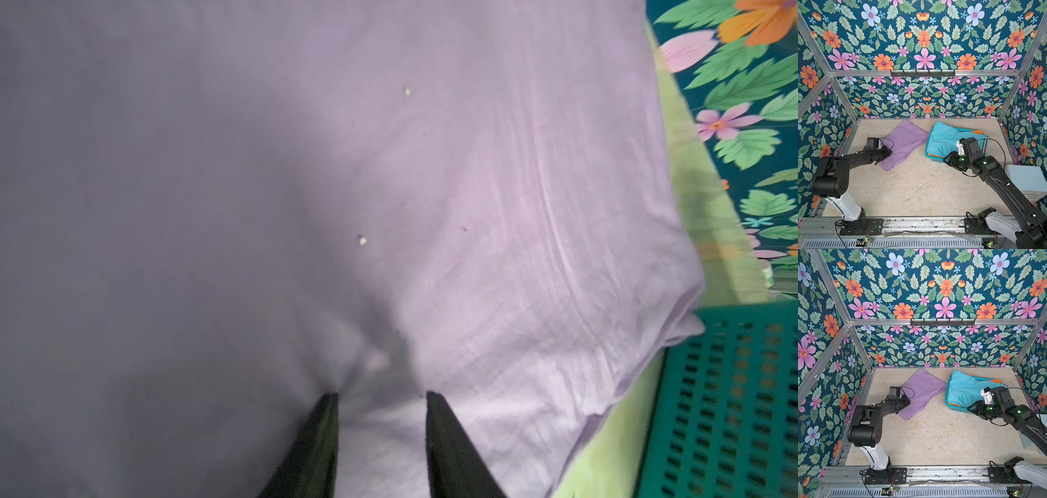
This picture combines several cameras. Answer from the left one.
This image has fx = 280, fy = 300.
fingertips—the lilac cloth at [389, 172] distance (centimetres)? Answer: 7.5 cm
